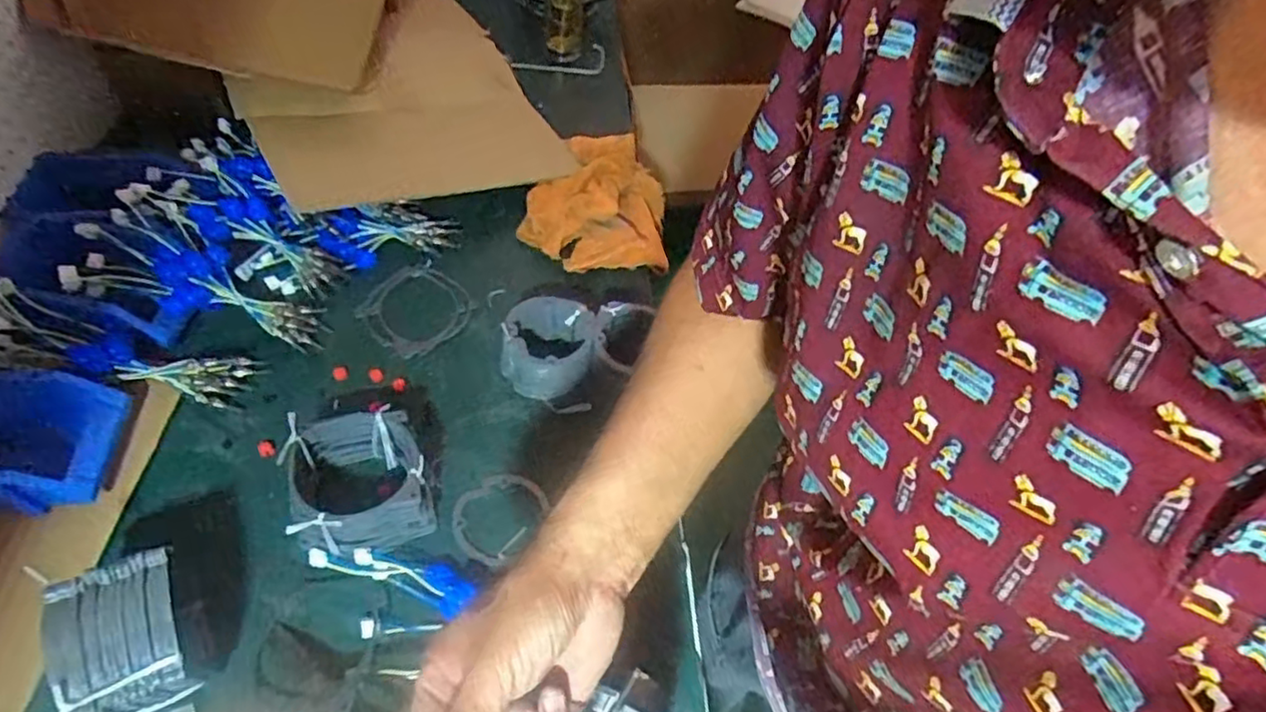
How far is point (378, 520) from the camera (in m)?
0.598
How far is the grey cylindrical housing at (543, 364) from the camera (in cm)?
75.5
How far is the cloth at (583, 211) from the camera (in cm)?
94.7
